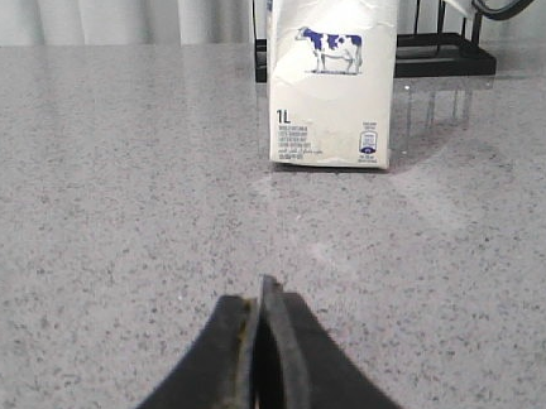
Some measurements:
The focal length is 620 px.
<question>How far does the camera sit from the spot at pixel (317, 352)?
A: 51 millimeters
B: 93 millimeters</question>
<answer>B</answer>
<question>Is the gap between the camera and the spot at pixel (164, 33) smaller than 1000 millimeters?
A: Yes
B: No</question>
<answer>A</answer>
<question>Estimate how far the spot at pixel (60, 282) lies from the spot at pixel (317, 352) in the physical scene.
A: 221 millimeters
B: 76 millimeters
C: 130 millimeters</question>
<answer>A</answer>
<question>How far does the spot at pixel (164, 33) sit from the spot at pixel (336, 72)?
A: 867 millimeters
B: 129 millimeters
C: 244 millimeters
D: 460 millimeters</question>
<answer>D</answer>
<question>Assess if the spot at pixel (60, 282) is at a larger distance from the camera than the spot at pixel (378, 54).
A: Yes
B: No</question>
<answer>B</answer>
